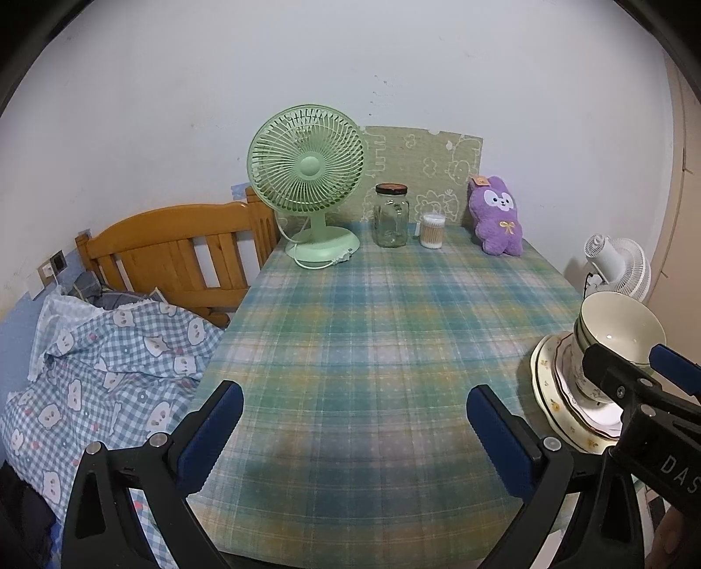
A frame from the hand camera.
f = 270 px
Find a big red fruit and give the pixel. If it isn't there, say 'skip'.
skip
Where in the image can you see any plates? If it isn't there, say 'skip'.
(548, 385)
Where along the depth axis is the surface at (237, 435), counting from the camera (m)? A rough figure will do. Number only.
0.24
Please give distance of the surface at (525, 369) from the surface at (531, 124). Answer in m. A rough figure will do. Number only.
0.68
